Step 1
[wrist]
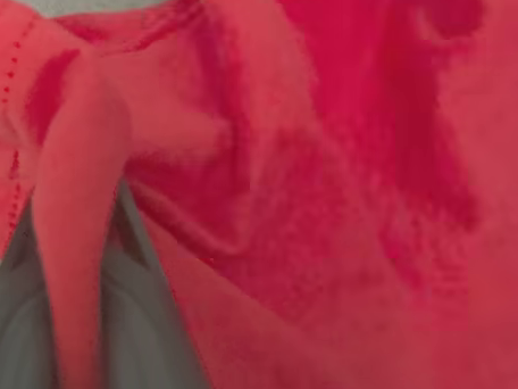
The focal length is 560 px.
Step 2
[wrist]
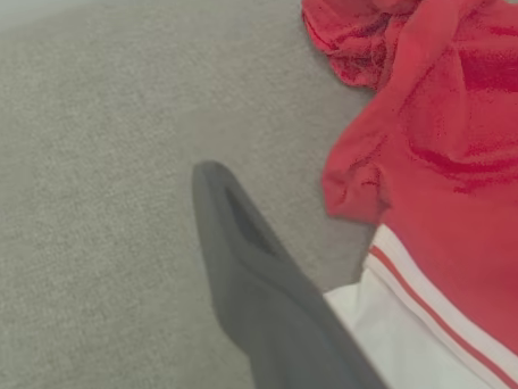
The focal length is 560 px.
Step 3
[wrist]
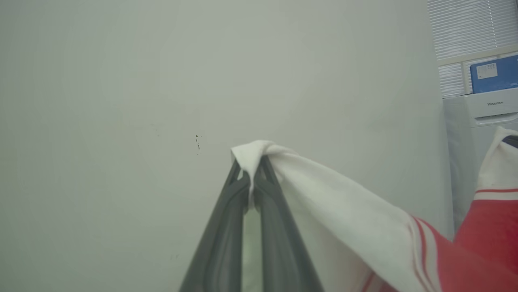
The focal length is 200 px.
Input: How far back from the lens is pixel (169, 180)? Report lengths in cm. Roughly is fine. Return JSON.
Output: {"estimate_cm": 42}
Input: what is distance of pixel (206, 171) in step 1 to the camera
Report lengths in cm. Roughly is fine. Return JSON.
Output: {"estimate_cm": 18}
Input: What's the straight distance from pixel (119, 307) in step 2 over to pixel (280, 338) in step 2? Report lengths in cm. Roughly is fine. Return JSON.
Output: {"estimate_cm": 18}
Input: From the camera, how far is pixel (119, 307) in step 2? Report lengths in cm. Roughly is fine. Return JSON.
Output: {"estimate_cm": 25}
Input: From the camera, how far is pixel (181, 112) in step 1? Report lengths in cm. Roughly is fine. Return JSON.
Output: {"estimate_cm": 18}
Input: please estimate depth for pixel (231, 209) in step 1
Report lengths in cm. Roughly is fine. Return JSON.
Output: {"estimate_cm": 18}
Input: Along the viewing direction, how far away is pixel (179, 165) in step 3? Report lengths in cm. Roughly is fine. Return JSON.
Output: {"estimate_cm": 43}
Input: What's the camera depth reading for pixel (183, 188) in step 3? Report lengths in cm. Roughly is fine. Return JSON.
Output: {"estimate_cm": 43}
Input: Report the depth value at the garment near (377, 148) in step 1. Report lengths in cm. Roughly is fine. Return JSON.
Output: {"estimate_cm": 19}
